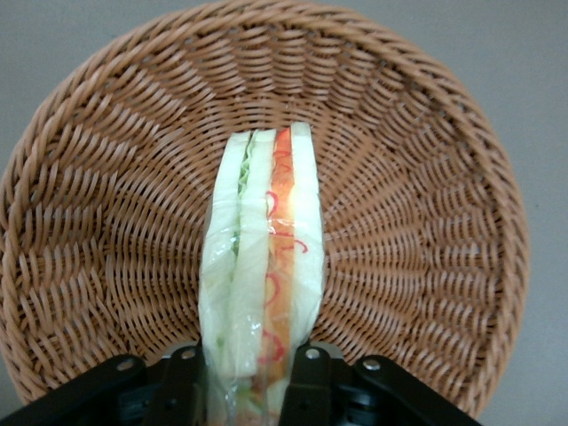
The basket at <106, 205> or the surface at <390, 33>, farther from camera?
the basket at <106, 205>
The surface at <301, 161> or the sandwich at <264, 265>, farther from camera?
the surface at <301, 161>
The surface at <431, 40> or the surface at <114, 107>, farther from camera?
the surface at <431, 40>
